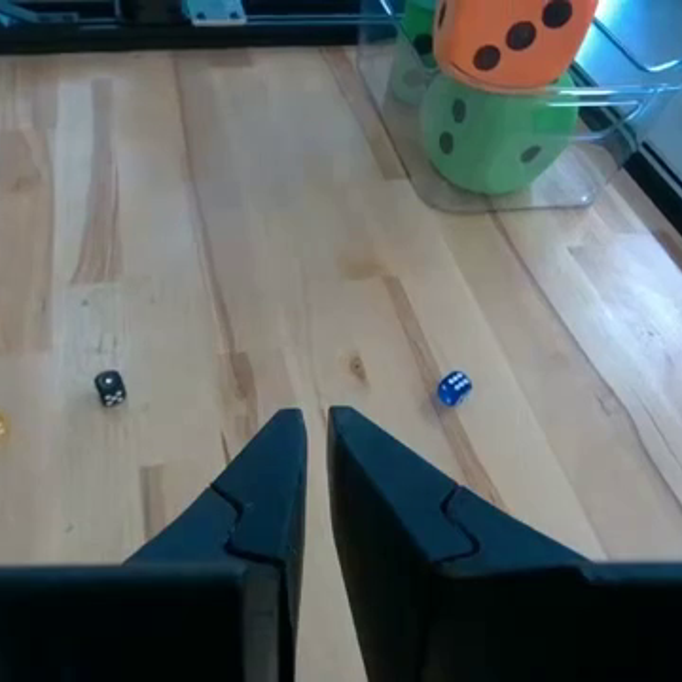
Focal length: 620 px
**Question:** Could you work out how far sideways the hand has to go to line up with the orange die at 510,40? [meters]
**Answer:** Around 0.133 m to the right.

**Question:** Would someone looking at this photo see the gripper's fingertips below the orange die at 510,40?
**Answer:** Yep.

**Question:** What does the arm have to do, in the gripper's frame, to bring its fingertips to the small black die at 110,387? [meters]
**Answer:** The hand-frame displacement from the fingertips to the small black die at 110,387 is 0.095 m to the left, 0.082 m down and 0.200 m forward.

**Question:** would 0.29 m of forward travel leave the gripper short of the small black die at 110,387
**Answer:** Nope

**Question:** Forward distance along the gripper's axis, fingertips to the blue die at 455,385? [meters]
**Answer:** Roughly 0.215 m ahead of the tips.

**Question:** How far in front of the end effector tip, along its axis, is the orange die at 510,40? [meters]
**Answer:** 0.312 m along the approach axis.

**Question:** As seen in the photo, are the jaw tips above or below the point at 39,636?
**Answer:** The jaw tips appear above the point at 39,636 in the photo.

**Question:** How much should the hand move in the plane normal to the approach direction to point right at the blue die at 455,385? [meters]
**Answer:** To line the gripper up with the blue die at 455,385 in its own frame, it should move 0.091 m to the right and 0.088 m down.

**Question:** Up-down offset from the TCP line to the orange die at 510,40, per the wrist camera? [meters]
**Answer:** Nudge it 0.094 m up.

